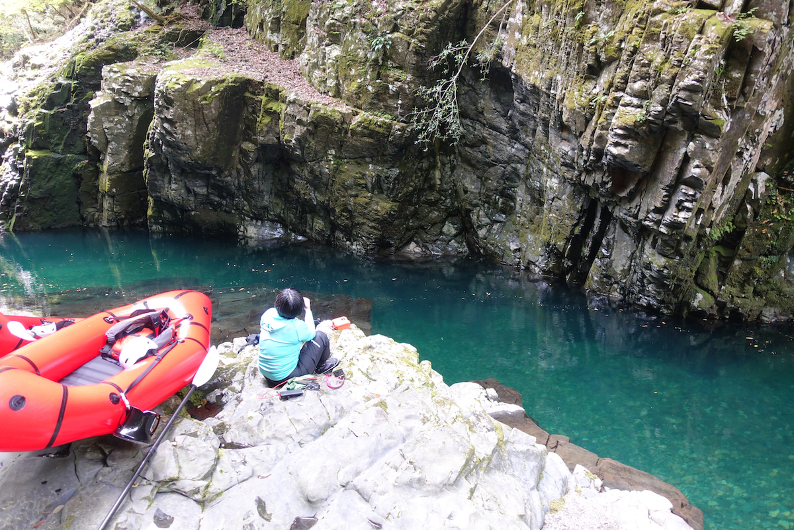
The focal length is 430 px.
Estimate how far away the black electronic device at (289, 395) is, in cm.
416.8
